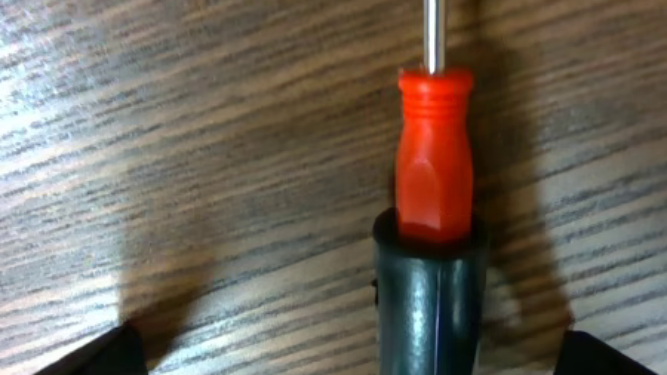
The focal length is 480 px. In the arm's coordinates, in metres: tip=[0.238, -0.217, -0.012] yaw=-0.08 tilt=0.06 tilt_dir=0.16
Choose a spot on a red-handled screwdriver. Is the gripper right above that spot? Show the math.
Red-handled screwdriver: pixel (433, 160)
Where the gripper would land: (349, 349)
Offset right in the picture ≈ 0.011 m
Offset up in the picture ≈ 0.046 m
Picture right, in the arm's axes = (cos(yaw), sin(yaw)) = (cos(-0.08), sin(-0.08)) = (0.997, -0.080)
Picture up, in the arm's axes = (-sin(yaw), cos(yaw)) = (0.080, 0.997)
Move = offset right × picture right + offset up × picture up = 0.011 × (0.997, -0.080) + 0.046 × (0.080, 0.997) = (0.015, 0.045) m
Goal = tip + move = (0.238, -0.217) + (0.015, 0.045) = (0.253, -0.172) m
Distance to move = √(0.015² + 0.045²) = 0.047 m
Lined up (within 0.02 m)? 0.047 ≥ 0.02, so no
